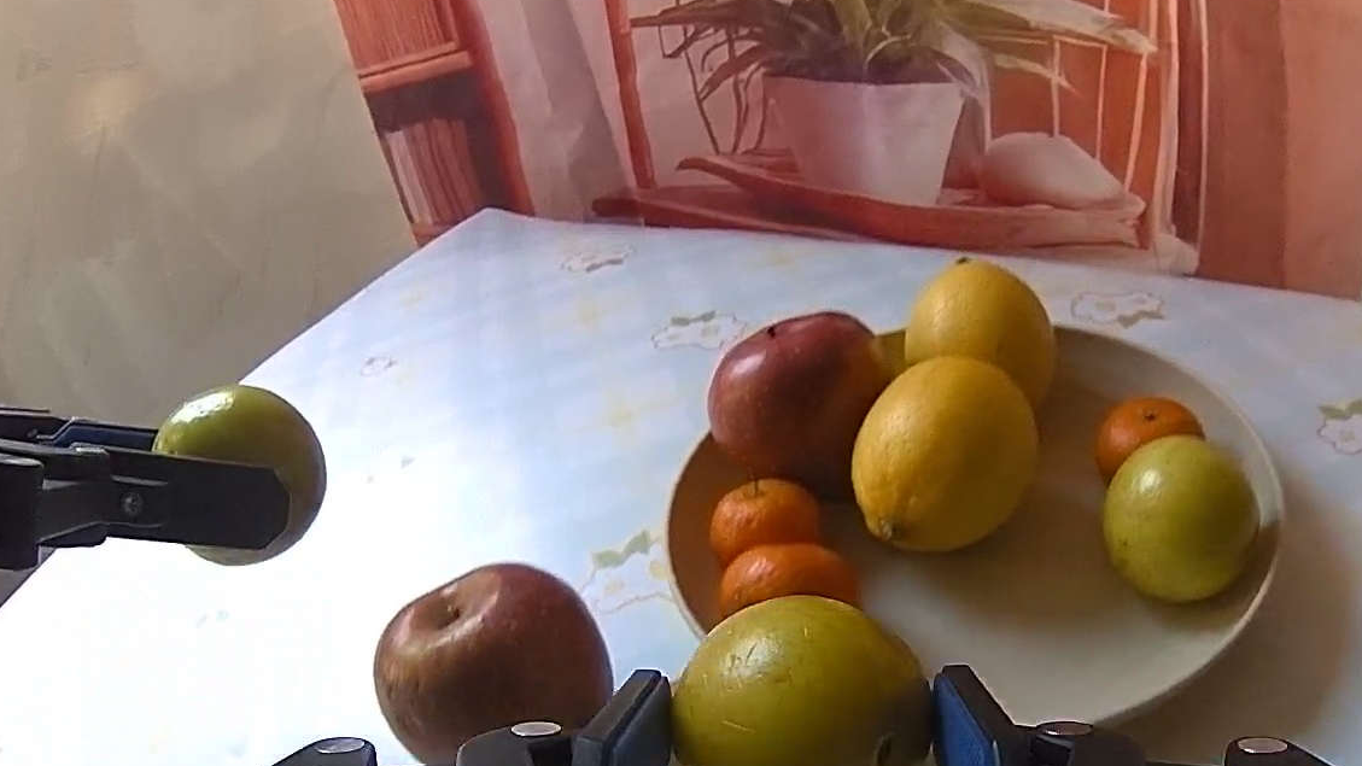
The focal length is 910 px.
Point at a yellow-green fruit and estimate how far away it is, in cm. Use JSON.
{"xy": [980, 311], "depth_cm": 30.2}
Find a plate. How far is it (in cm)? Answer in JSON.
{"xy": [1034, 606], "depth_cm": 26.4}
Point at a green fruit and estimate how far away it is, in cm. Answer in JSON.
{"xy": [799, 720], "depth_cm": 12.5}
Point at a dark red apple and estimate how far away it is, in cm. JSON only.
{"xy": [504, 644], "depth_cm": 21.6}
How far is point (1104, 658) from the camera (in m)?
0.24
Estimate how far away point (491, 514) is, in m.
0.35
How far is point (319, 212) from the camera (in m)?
0.94
